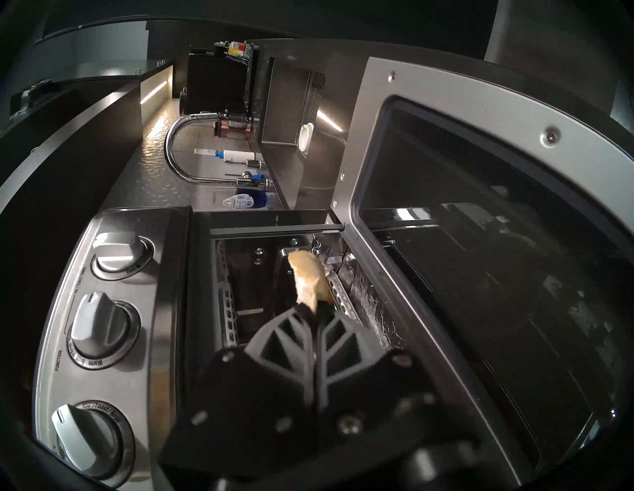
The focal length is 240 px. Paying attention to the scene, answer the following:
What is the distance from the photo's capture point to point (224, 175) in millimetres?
1030

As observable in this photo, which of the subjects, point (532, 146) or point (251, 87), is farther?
point (251, 87)

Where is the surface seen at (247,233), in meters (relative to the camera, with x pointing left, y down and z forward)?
(0.075, -0.012, 0.264)

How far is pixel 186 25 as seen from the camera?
1608mm

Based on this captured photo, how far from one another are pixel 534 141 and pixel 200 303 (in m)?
0.24

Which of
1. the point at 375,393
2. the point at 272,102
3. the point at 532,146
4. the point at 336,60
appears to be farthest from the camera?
the point at 272,102

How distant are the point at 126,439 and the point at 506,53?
145.3 centimetres

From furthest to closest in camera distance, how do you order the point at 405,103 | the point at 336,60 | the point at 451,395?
the point at 336,60, the point at 405,103, the point at 451,395

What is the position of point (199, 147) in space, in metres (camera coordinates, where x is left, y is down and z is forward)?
(0.617, -0.521, 1.228)

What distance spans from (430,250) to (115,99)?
3.950 ft

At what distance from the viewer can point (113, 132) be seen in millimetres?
791

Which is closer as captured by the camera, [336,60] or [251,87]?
[336,60]

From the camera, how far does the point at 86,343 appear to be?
0.364ft

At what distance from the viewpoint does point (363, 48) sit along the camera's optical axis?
0.35 meters

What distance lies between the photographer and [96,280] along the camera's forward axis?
0.15m

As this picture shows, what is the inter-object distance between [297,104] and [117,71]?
1.06 meters

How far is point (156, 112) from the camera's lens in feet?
5.23

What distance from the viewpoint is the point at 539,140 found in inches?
3.90

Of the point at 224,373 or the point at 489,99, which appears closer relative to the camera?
the point at 224,373

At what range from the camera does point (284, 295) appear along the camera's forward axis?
334 mm

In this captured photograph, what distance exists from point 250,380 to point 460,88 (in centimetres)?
19.4

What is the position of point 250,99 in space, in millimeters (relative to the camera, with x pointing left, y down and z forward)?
(378, -844, 1328)

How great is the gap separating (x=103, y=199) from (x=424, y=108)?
102.4 cm
